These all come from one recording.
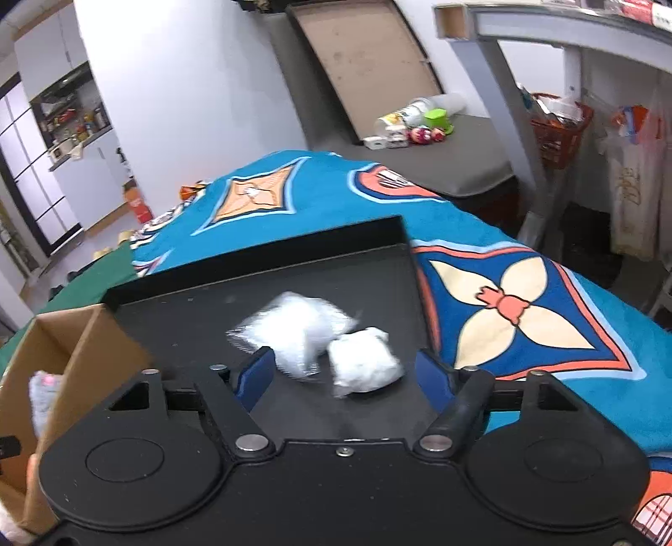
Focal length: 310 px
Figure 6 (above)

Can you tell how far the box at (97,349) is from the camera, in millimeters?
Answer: 168 mm.
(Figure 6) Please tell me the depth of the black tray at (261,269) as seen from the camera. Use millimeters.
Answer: 306 mm.
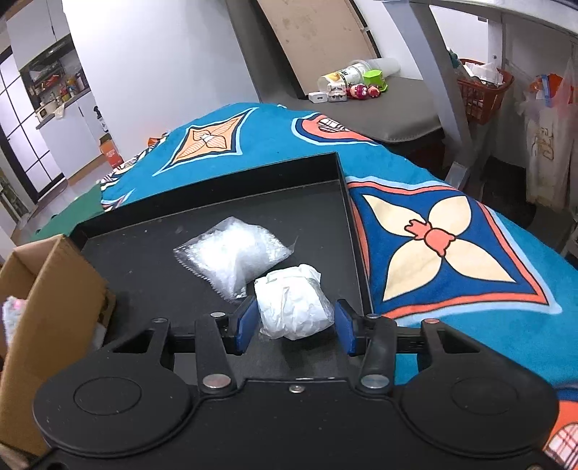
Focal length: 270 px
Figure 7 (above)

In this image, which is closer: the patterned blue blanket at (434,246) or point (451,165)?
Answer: The patterned blue blanket at (434,246).
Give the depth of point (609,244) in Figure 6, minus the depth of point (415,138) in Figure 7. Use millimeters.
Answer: 70 mm.
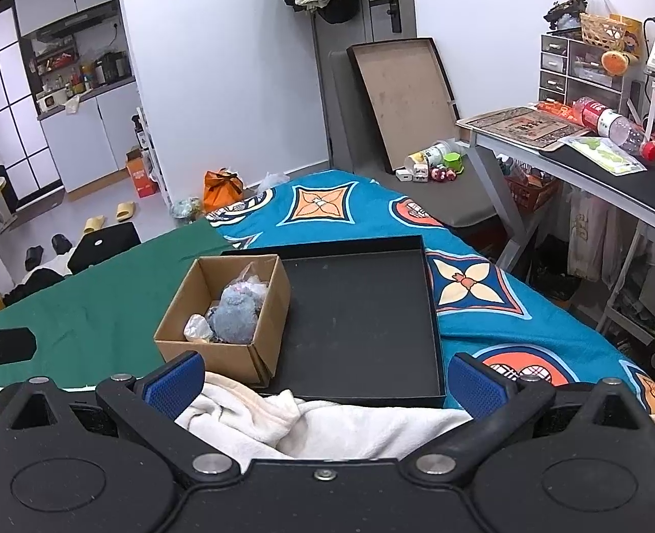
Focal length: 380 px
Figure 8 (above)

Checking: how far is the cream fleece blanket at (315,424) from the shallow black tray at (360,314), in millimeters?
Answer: 216 mm.
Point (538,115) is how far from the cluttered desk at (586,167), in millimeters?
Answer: 261 mm.
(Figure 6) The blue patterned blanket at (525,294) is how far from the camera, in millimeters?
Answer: 213 mm.
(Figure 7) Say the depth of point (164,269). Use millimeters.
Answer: 238 mm.
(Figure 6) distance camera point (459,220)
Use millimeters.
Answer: 295 mm.
